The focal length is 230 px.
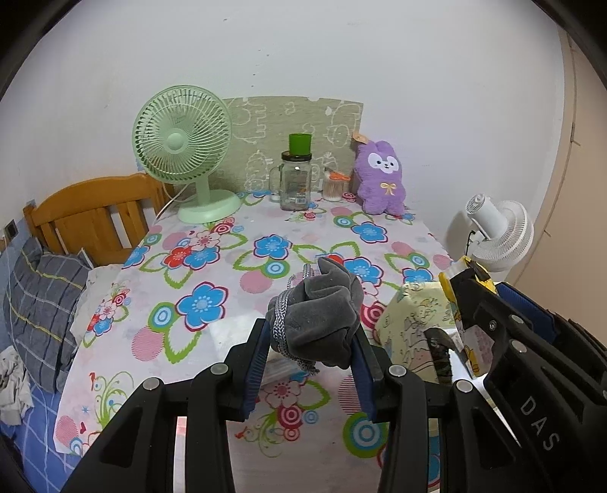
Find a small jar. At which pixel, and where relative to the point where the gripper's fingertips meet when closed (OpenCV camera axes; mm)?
[335,187], offset (78, -242, 467)

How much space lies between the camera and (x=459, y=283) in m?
0.111

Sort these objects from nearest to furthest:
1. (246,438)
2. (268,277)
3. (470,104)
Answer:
(246,438) → (268,277) → (470,104)

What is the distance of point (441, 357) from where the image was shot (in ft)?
0.737

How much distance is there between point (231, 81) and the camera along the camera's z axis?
0.450m

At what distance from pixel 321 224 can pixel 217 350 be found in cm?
36.6

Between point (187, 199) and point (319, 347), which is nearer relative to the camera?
point (319, 347)

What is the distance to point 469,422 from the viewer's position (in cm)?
4.4

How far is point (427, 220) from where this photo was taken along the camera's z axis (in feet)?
2.573

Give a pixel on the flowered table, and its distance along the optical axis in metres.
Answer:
[213,265], 0.396 metres

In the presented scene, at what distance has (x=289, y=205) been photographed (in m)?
0.556

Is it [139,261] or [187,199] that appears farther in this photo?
[187,199]

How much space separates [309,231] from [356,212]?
163mm

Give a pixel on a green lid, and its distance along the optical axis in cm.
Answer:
(300, 145), 47.4 cm

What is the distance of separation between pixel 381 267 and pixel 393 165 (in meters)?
0.323

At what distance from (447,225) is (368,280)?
2.129 feet

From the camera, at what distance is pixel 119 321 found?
27.8 cm

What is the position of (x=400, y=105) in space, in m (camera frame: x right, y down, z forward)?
(0.274, -0.463, 0.522)

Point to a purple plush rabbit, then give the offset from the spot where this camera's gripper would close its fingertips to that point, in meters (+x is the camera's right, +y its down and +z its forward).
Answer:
(381, 182), offset (0.194, -0.245, 0.418)

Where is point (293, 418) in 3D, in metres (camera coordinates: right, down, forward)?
(-0.013, 0.164, 0.211)

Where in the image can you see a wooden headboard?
(87, 220)

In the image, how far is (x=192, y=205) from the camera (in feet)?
1.771

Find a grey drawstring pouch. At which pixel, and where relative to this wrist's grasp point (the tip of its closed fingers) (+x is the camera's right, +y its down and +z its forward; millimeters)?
(323, 315), offset (8, -12, -27)
